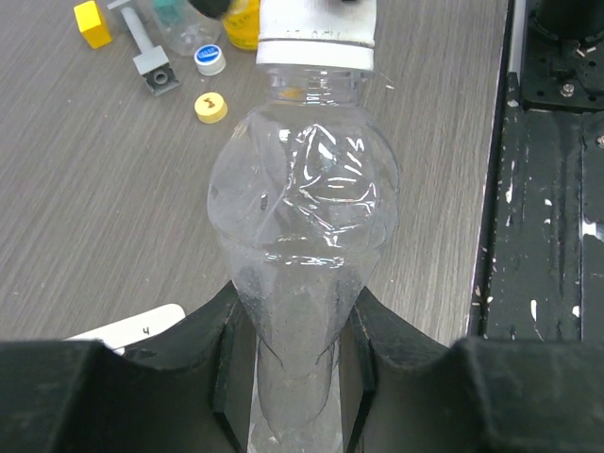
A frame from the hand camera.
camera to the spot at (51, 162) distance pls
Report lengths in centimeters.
Estimated at 41.0 cm.

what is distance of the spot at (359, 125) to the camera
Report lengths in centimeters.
Maybe 10.2 cm.

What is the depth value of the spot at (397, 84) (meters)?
Roughly 0.391 m from the viewpoint.

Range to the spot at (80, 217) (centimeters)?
It's 37.4 cm away.

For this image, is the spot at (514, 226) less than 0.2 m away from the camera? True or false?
false

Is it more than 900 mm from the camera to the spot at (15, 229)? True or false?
false

